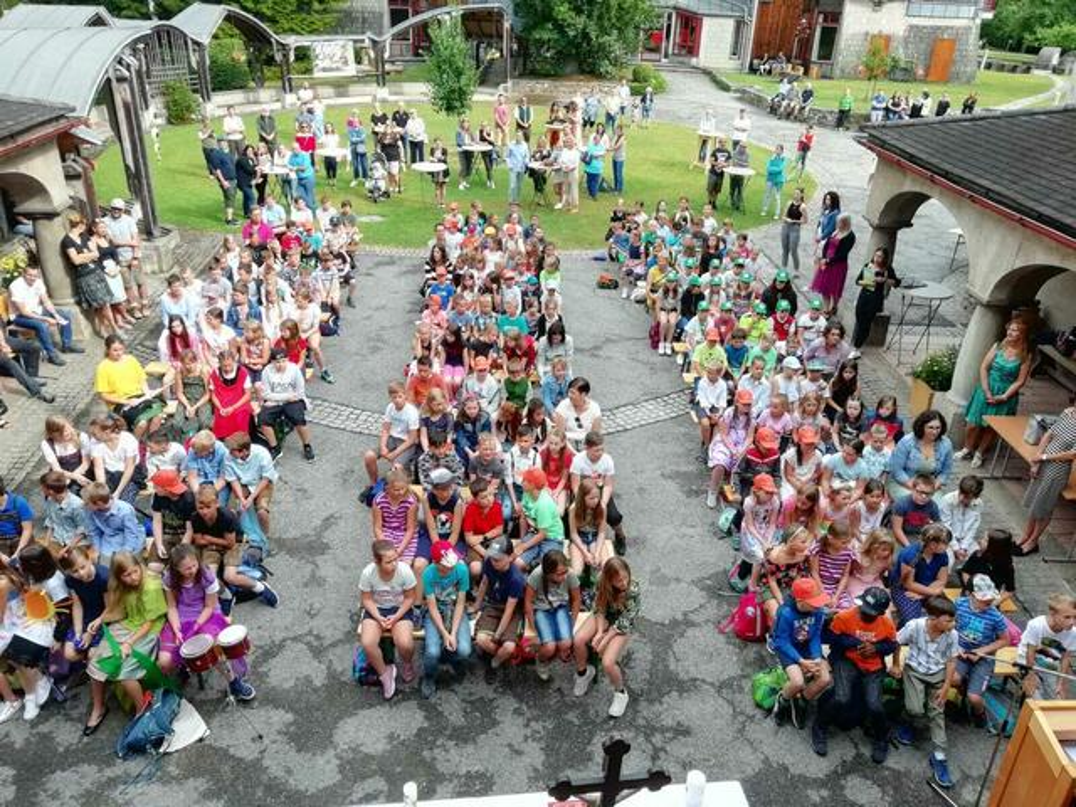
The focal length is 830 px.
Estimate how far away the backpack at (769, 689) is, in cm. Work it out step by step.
Edge pixels: (769, 667), (769, 712)
True span ~ 36.3 cm
Span in pixels = 712 - 667 = 45 px
Depth = focal length * true span / span in pixels = 830 * 36.3 / 45 = 669.5 cm
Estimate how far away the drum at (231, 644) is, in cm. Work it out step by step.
Edge pixels: (233, 624), (233, 660)
True span ~ 27.2 cm
Span in pixels = 660 - 624 = 36 px
Depth = focal length * true span / span in pixels = 830 * 27.2 / 36 = 627.1 cm
